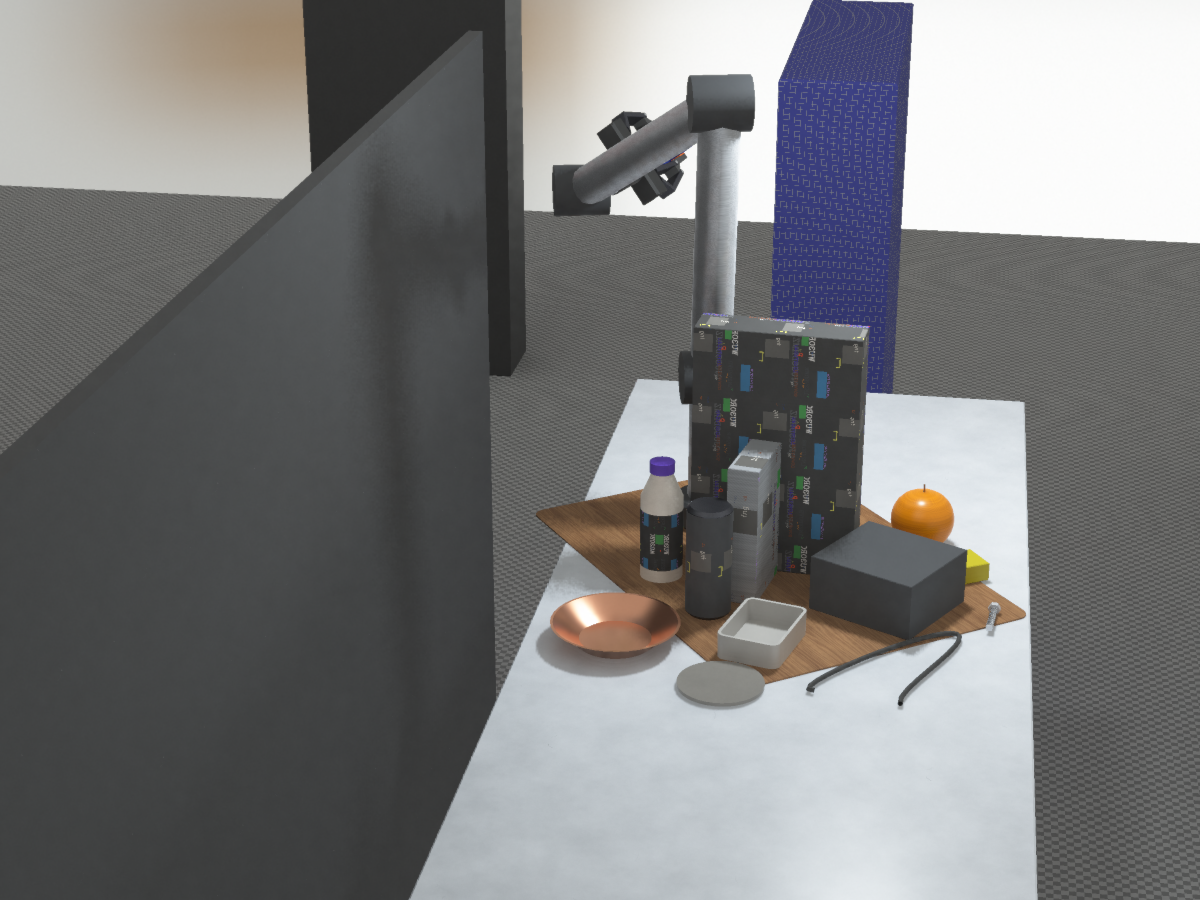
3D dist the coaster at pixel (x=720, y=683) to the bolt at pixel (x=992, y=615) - 35 cm
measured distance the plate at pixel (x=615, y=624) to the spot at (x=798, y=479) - 28 cm
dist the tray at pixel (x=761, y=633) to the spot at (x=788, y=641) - 6 cm
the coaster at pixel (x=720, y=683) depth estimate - 234 cm
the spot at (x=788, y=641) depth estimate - 240 cm
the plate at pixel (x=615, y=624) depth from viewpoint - 247 cm
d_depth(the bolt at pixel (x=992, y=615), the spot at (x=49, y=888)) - 75 cm
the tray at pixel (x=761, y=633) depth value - 245 cm
